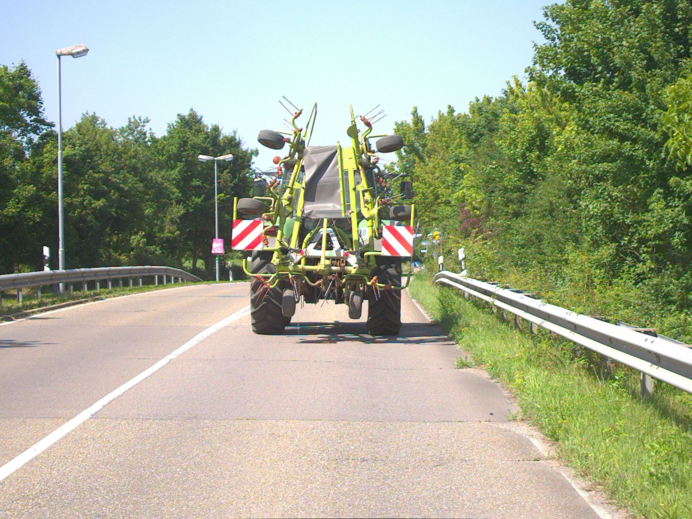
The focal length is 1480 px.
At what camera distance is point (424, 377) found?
54.4 ft

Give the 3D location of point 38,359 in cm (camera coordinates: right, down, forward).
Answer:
(-376, 121, 1812)

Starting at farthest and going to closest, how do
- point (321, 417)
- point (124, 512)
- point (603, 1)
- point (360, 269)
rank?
point (603, 1)
point (360, 269)
point (321, 417)
point (124, 512)

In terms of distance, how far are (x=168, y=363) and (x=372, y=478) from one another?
8516 mm

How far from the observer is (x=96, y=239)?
224ft

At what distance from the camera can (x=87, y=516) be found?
8096mm

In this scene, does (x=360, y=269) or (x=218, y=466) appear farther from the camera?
(x=360, y=269)

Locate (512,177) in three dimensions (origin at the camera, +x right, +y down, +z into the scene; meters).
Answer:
(3.83, -1.87, 34.17)

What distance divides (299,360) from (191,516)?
10.6 metres

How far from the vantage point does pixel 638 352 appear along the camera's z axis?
1221cm

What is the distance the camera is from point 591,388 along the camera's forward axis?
13.8 m

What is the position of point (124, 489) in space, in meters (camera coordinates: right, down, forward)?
(-1.33, 1.38, 8.94)

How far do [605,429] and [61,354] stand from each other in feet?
32.6

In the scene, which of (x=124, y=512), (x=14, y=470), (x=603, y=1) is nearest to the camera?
(x=124, y=512)

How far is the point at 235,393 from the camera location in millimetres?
14503

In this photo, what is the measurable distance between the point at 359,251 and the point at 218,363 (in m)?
4.44

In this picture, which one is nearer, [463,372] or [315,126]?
[463,372]

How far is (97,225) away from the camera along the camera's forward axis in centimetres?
6769

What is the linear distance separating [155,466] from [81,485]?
34.0 inches

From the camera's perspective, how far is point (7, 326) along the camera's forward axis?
25.1 m

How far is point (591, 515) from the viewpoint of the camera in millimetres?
8279

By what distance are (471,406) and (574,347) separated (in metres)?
2.82

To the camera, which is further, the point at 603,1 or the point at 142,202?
the point at 142,202
